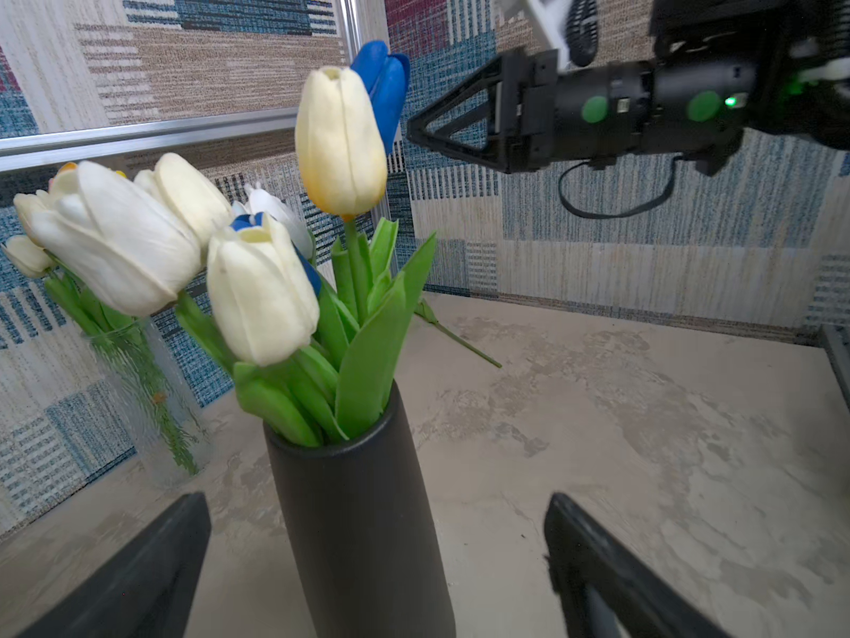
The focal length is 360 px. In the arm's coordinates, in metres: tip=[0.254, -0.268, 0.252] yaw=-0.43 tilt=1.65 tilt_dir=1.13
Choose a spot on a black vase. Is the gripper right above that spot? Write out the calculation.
Black vase: pixel (357, 525)
Going straight down, the gripper lands: below the picture
Error right in the picture ≈ -0.019 m
Error up in the picture ≈ 0.052 m
Picture right, in the arm's axes = (cos(yaw), sin(yaw)) = (cos(-0.43), sin(-0.43)) = (0.909, -0.417)
Picture up, in the arm's axes = (-sin(yaw), cos(yaw)) = (0.417, 0.909)
Move = error right · picture right + error up · picture up = -0.019 · (0.909, -0.417) + 0.052 · (0.417, 0.909) = (0.004, 0.055) m
Goal = tip + move = (0.254, -0.268) + (0.004, 0.055) = (0.258, -0.213) m
Distance to move = √(0.004² + 0.055²) = 0.055 m
Lined up (within 0.02 m)? 0.055 ≥ 0.02, so no
